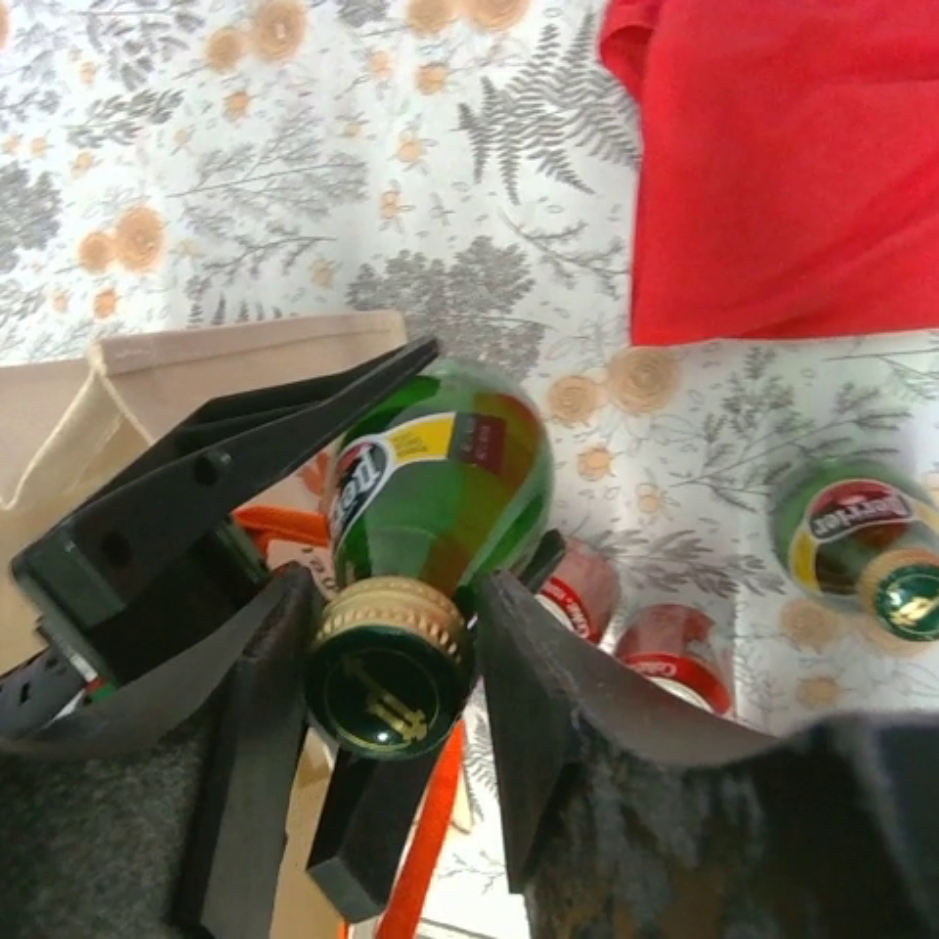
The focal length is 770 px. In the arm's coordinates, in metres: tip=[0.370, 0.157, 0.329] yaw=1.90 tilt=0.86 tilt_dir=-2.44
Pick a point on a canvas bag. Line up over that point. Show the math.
Canvas bag: pixel (6, 445)
Going straight down, the gripper lands at: (394, 573)
Gap right in the picture ≈ -0.204 m
Gap up in the picture ≈ 0.017 m
Picture right, in the arm's axes = (cos(yaw), sin(yaw)) = (cos(1.90), sin(1.90)) = (-0.323, 0.946)
Picture up, in the arm's axes = (-sin(yaw), cos(yaw)) = (-0.946, -0.323)
Move = gap right × picture right + gap up × picture up = -0.204 × (-0.323, 0.946) + 0.017 × (-0.946, -0.323) = (0.050, -0.198) m
Goal = tip + move = (0.370, 0.157) + (0.050, -0.198) = (0.420, -0.041) m
Distance to move = √(0.050² + (-0.198)²) = 0.204 m
Lined up already (within 0.02 m)? 0.204 ≥ 0.02, so no
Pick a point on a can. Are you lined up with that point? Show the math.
Can: pixel (668, 640)
Going straight down, the gripper lands at: (394, 573)
Gap right in the picture ≈ 0.037 m
Gap up in the picture ≈ -0.079 m
Picture right, in the arm's axes = (cos(yaw), sin(yaw)) = (cos(1.90), sin(1.90)) = (-0.323, 0.946)
Picture up, in the arm's axes = (-sin(yaw), cos(yaw)) = (-0.946, -0.323)
Move = gap right × picture right + gap up × picture up = 0.037 × (-0.323, 0.946) + (-0.079) × (-0.946, -0.323) = (0.063, 0.061) m
Goal = tip + move = (0.370, 0.157) + (0.063, 0.061) = (0.433, 0.218) m
Distance to move = √(0.063² + 0.061²) = 0.088 m
Lined up (within 0.02 m)? 0.088 ≥ 0.02, so no
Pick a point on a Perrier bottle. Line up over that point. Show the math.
Perrier bottle: pixel (863, 542)
Going straight down, the gripper lands at: (394, 573)
Gap right in the picture ≈ 0.106 m
Gap up in the picture ≈ -0.016 m (as if seen from straight overhead; perspective puts the point's pixel above the landing spot)
Picture right, in the arm's axes = (cos(yaw), sin(yaw)) = (cos(1.90), sin(1.90)) = (-0.323, 0.946)
Picture up, in the arm's axes = (-sin(yaw), cos(yaw)) = (-0.946, -0.323)
Move = gap right × picture right + gap up × picture up = 0.106 × (-0.323, 0.946) + (-0.016) × (-0.946, -0.323) = (-0.019, 0.105) m
Goal = tip + move = (0.370, 0.157) + (-0.019, 0.105) = (0.351, 0.262) m
Distance to move = √((-0.019)² + 0.105²) = 0.107 m
Lined up already (within 0.02 m)? 0.107 ≥ 0.02, so no
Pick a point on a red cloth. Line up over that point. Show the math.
Red cloth: pixel (828, 184)
Going straight down, the gripper lands at: (394, 573)
Gap right in the picture ≈ 0.103 m
Gap up in the picture ≈ 0.142 m
Picture right, in the arm's axes = (cos(yaw), sin(yaw)) = (cos(1.90), sin(1.90)) = (-0.323, 0.946)
Picture up, in the arm's axes = (-sin(yaw), cos(yaw)) = (-0.946, -0.323)
Move = gap right × picture right + gap up × picture up = 0.103 × (-0.323, 0.946) + 0.142 × (-0.946, -0.323) = (-0.168, 0.052) m
Goal = tip + move = (0.370, 0.157) + (-0.168, 0.052) = (0.202, 0.209) m
Distance to move = √((-0.168)² + 0.052²) = 0.176 m
Lined up already (within 0.02 m)? 0.176 ≥ 0.02, so no
